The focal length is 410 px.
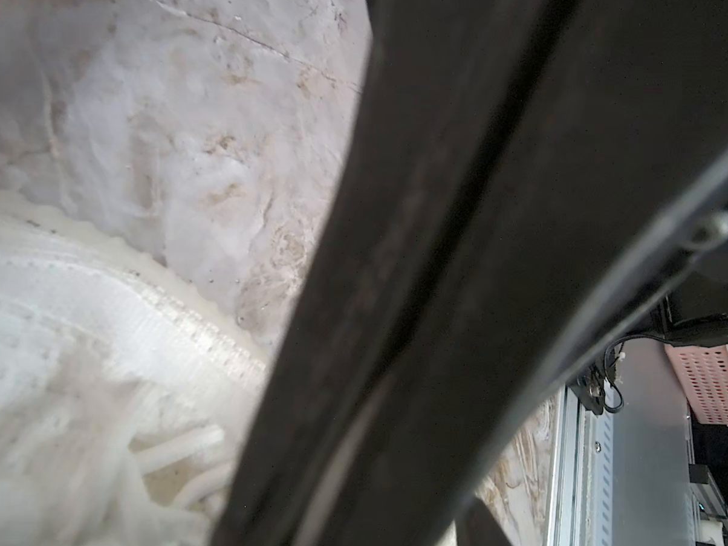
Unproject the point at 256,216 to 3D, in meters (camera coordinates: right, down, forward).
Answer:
(-0.045, -0.022, 0.176)

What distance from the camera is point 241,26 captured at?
0.628 ft

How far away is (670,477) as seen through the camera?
56.2 cm

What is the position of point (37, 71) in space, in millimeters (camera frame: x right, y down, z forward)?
(-100, -58, 133)

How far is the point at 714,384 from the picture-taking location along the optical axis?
0.673 meters

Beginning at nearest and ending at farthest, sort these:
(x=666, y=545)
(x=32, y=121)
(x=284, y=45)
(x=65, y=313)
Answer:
(x=65, y=313) → (x=32, y=121) → (x=284, y=45) → (x=666, y=545)

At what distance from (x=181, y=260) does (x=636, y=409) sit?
57.0cm

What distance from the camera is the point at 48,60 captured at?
0.136 meters

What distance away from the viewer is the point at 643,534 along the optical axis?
17.01 inches

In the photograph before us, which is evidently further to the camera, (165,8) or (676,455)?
(676,455)

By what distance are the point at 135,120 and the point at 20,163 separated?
0.123 feet

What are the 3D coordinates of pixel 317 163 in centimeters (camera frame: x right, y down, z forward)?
(-2.3, -5.0, 20.6)

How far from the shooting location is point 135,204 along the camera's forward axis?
0.472 ft

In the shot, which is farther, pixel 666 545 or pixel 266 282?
pixel 666 545

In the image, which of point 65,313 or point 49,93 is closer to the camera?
point 65,313

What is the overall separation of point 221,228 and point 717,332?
0.391m

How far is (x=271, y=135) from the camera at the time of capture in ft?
0.625

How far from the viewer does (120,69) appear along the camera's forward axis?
0.150 meters

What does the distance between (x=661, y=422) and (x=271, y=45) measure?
696 mm

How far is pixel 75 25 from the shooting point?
0.144 m

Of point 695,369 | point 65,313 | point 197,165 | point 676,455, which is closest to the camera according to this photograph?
point 65,313

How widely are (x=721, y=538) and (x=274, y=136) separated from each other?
905 millimetres

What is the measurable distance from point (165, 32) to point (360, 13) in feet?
0.440
